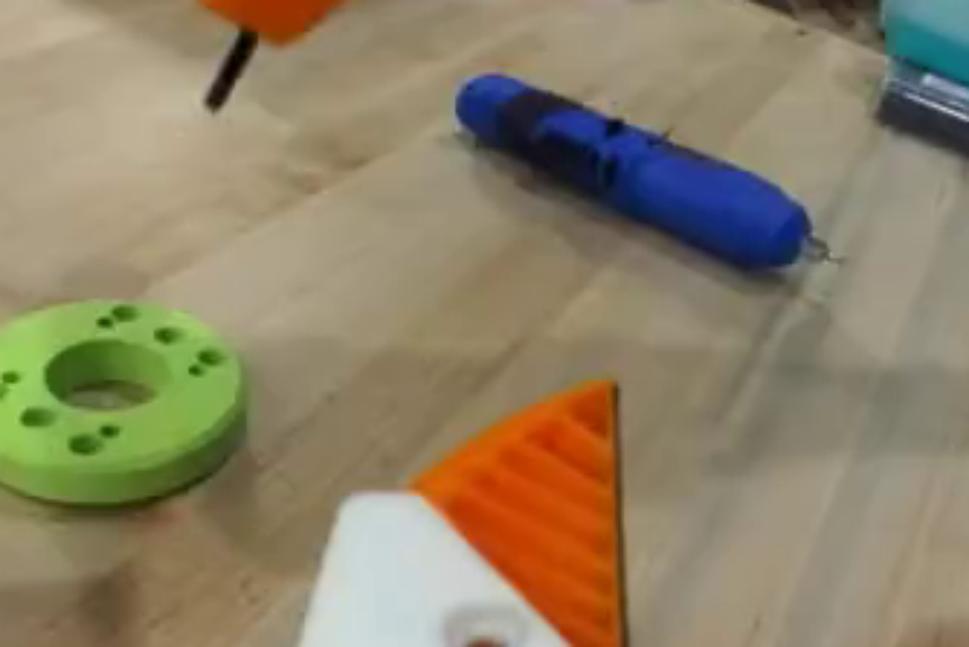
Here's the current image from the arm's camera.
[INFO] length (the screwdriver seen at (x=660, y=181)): 224 mm
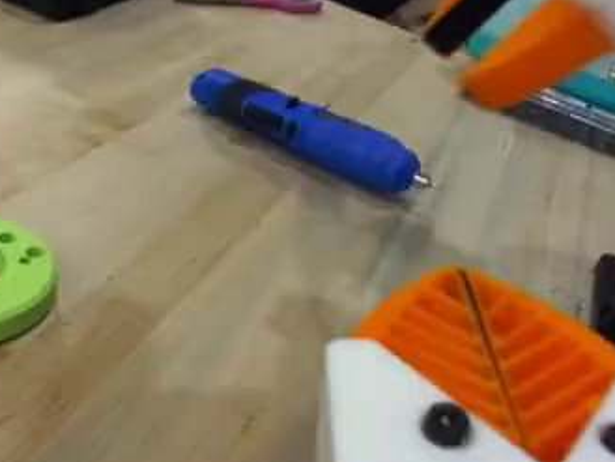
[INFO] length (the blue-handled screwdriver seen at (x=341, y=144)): 222 mm
